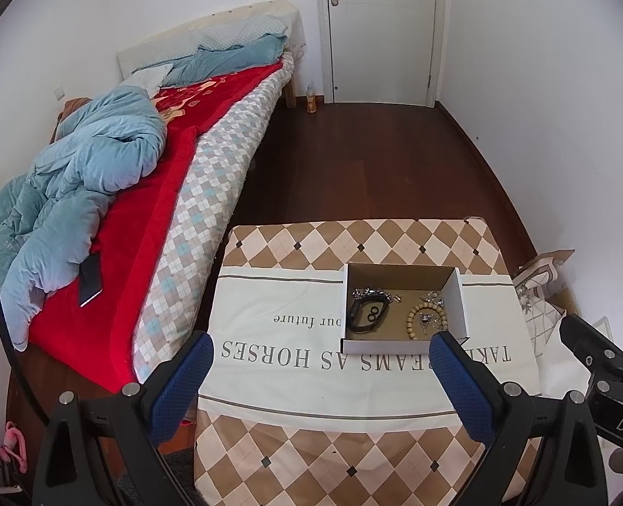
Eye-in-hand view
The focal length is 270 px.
### Straight-line distance, the table at [301, 460] to the surface at [312, 226]?
0.42 metres.

### How far into the scene is the table at [301, 460], counting from the camera?
0.29 metres.

### Which one is closer up, the surface at [487, 322] or the surface at [400, 51]?
The surface at [487, 322].

### Give the depth of the surface at [257, 180] relative to the camera.
1.38 metres.

### Could you work out the distance between the surface at [264, 198] and the surface at [411, 131]?
1.13 metres.

### the surface at [461, 59] further than 3 metres from cam
Answer yes or no.
No.

